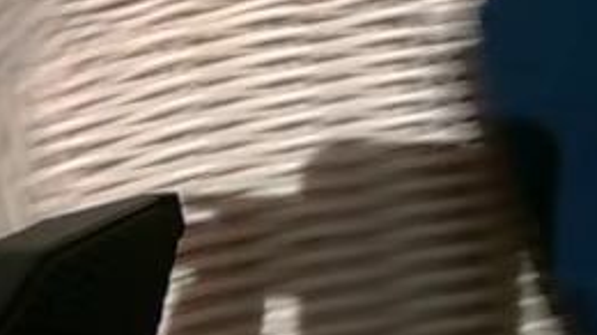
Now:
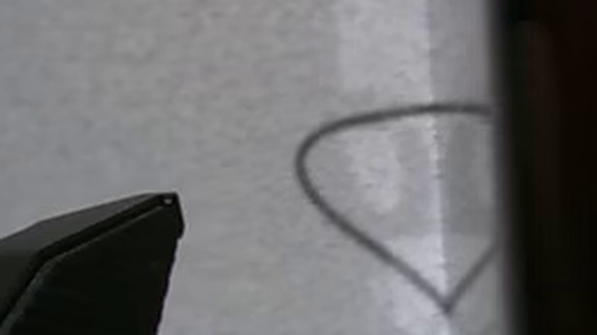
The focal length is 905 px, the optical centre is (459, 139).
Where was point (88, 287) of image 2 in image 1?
on the gripper
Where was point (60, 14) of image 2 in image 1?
out of view
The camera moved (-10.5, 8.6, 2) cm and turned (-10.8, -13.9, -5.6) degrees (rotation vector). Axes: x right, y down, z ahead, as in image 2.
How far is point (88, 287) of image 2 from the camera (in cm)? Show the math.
Same point in image 1: it moves with the camera, so can't triangulate
Depth ≈ 8.8 cm
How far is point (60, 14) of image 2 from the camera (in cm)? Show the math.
Same point in image 1: out of view, so can't triangulate
Depth ≈ 56.8 cm
